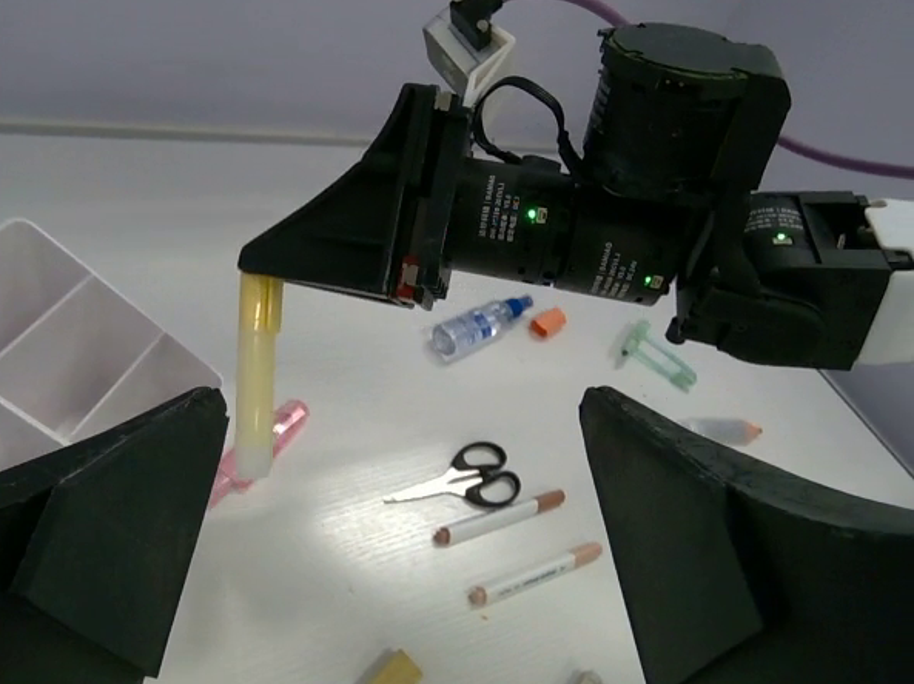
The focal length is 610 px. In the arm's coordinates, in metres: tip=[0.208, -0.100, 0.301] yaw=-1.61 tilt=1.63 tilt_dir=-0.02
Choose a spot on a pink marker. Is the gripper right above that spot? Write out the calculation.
Pink marker: at (292, 415)
Where the gripper would land: (262, 678)
Gap right in the image ≈ -0.010 m, after correcting for the viewing angle (in raw pixels, the point is right of the landing spot)
Gap up in the image ≈ 0.181 m
Image right, in the arm's axes = (cos(yaw), sin(yaw)) = (cos(-1.61), sin(-1.61)) = (-0.039, -0.999)
Image up, in the arm's axes = (-sin(yaw), cos(yaw)) = (0.999, -0.039)
Move = gap right × image right + gap up × image up = -0.010 × (-0.039, -0.999) + 0.181 × (0.999, -0.039) = (0.181, 0.003) m
Goal = tip + move = (0.208, -0.100) + (0.181, 0.003) = (0.389, -0.097) m
Distance to move = √(0.181² + 0.003²) = 0.181 m
Lined up (within 0.02 m)? 0.181 ≥ 0.02, so no
